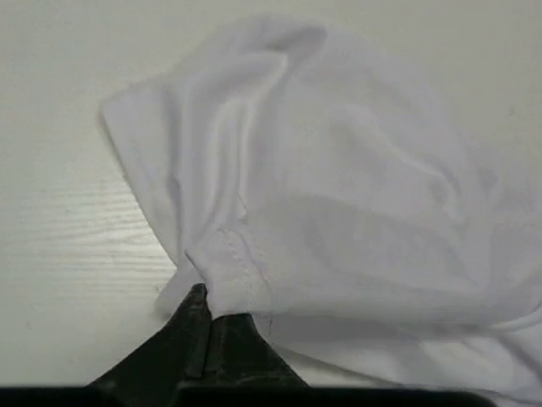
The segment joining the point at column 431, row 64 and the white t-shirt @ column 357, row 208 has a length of 5.3 inches.
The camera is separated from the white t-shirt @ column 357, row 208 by 12.8 inches.
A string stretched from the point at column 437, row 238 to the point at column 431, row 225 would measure 0.4 inches.
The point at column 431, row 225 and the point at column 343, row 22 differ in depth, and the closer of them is the point at column 431, row 225.
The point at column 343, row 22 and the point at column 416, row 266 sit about 7.1 inches from each other.
